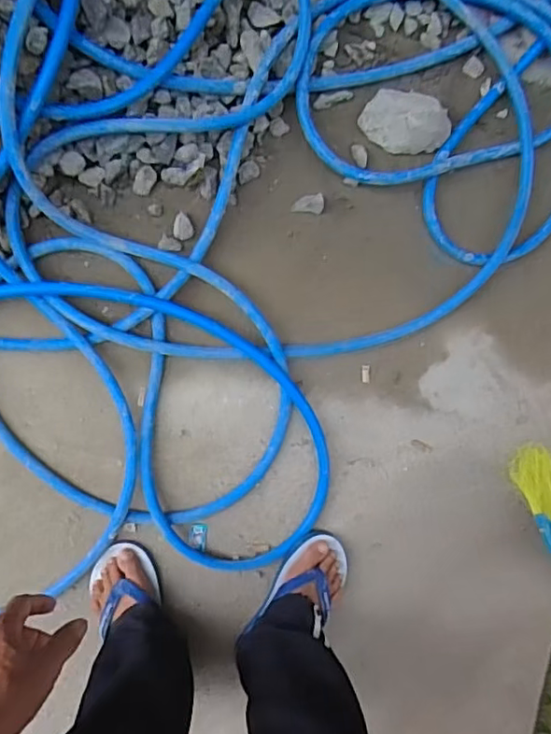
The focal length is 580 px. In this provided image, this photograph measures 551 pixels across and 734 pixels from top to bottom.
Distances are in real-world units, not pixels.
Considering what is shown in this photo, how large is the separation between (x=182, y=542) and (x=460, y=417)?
486 mm

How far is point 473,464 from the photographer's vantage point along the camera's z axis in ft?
3.142

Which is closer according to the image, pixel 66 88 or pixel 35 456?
pixel 66 88

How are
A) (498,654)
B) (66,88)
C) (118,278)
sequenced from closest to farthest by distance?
(66,88), (118,278), (498,654)

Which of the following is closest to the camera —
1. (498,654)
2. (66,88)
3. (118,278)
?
(66,88)

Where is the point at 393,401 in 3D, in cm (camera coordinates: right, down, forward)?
(18.8, 5.4, 93.0)

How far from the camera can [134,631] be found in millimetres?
831

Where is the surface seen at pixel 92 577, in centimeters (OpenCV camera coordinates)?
(-27.2, 31.4, 87.1)

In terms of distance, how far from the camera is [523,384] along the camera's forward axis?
0.960m

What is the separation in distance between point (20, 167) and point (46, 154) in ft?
0.233

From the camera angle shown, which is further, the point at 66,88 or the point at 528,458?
the point at 528,458

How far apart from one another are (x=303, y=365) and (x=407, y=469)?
0.241 metres

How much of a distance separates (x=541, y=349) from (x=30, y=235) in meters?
0.819

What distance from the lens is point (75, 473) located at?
2.911ft

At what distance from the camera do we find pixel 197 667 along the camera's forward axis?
92.5 cm

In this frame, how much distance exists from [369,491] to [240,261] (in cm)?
42.0

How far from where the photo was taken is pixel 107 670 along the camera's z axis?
80.8 cm

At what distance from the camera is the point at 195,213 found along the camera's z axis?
0.880m

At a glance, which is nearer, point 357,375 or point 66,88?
point 66,88

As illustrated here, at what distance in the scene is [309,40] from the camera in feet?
2.751

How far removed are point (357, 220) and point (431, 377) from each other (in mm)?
275

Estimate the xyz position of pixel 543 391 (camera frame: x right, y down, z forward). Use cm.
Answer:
(44.1, 4.1, 96.2)

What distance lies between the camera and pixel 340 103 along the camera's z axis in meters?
0.898
